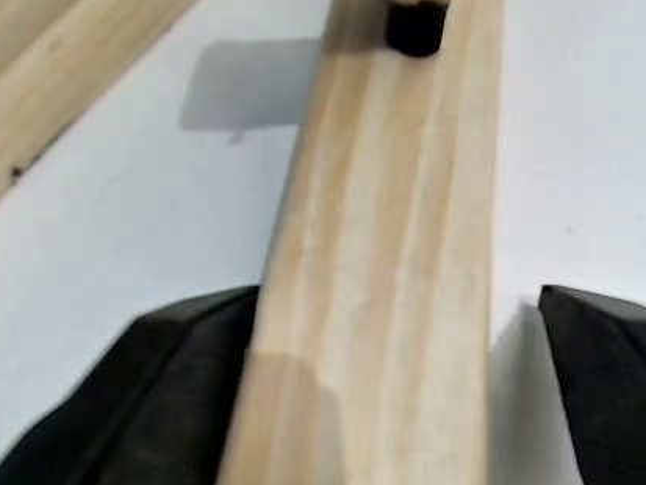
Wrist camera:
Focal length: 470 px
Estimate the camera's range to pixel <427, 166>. I'd estimate 9.0 centimetres.
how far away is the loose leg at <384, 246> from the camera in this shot About 8.3 centimetres.
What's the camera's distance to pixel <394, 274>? It's about 8.0 centimetres away.
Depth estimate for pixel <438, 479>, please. It's roughly 6.4 centimetres from the lens.
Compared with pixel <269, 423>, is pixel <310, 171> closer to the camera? no
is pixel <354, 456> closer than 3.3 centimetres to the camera no
